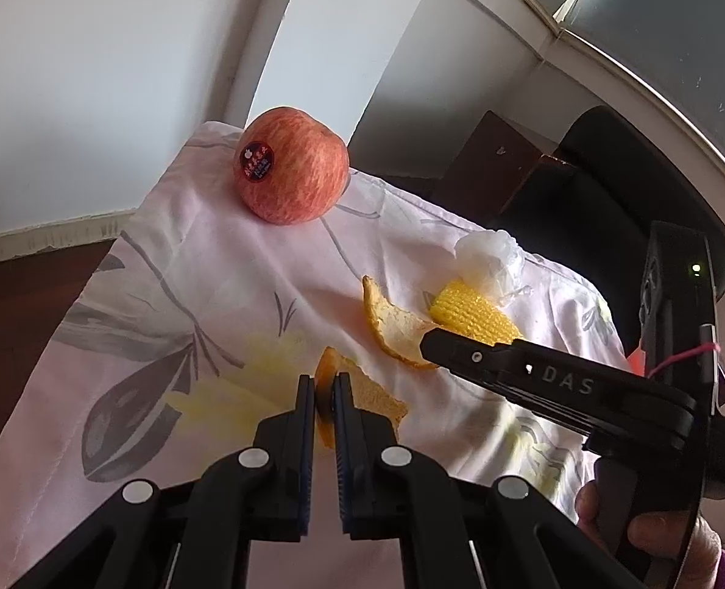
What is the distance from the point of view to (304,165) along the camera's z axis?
220 mm

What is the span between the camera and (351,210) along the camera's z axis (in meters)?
0.310

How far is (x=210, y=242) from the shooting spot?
0.696 ft

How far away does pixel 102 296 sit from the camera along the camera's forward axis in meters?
0.152

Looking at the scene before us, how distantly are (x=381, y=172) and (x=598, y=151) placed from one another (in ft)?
2.698

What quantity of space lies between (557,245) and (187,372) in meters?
1.022

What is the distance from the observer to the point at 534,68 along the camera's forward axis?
4.259 feet

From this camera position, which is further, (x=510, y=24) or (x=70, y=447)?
(x=510, y=24)

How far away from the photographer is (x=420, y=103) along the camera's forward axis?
3.841 feet

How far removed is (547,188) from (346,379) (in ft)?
3.427

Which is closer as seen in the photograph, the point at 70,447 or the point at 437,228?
the point at 70,447

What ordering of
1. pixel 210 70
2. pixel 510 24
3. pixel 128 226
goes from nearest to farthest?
pixel 128 226, pixel 210 70, pixel 510 24

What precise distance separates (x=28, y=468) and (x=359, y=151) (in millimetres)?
1258

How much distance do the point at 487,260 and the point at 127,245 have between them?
0.818ft

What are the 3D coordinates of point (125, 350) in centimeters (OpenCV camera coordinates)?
(-10.6, 2.6, 14.4)

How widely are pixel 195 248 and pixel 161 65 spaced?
1.840ft

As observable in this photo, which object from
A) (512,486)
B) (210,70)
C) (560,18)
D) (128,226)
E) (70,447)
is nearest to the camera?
(512,486)

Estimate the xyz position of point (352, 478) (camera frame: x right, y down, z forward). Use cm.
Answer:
(-0.1, 4.0, 7.5)

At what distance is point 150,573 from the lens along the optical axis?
0.155 ft

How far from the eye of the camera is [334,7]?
50.8 cm

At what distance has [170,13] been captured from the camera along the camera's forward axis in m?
0.441

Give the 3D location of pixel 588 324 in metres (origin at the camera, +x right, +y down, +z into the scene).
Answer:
(0.268, 0.036, 0.386)

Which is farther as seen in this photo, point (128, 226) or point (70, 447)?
point (128, 226)
